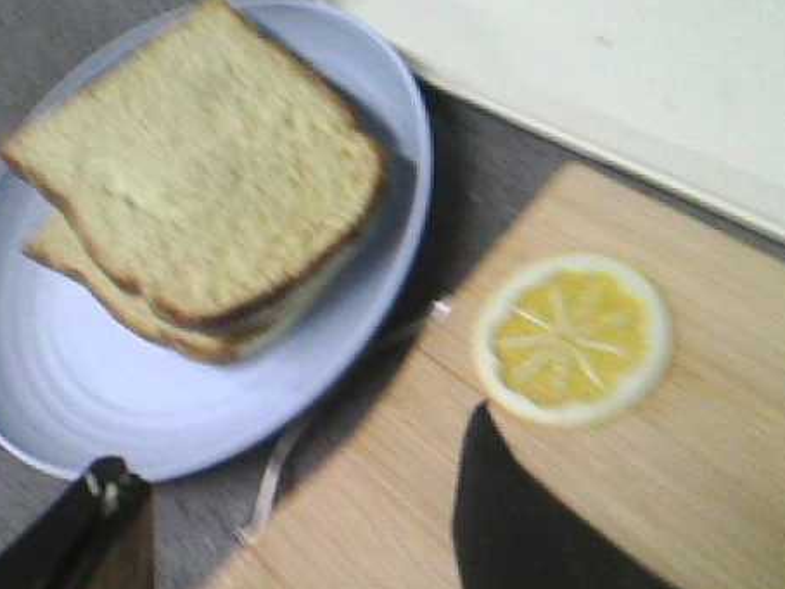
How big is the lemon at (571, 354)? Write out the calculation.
Real span ~ 5.5 cm
Edge pixels: (571, 254), (571, 424)
Span in the image = 424 - 254 = 170 px
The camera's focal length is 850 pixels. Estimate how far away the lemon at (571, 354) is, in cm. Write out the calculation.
Distance from the camera = focal length * real span / span in the image = 850 * 5.5 / 170 = 27.5 cm
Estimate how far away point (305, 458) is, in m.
0.301
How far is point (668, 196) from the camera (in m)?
0.283
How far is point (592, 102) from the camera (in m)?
0.313
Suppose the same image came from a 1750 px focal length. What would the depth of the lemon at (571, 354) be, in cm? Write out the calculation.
Distance from the camera = focal length * real span / span in the image = 1750 * 5.5 / 170 = 56.6 cm
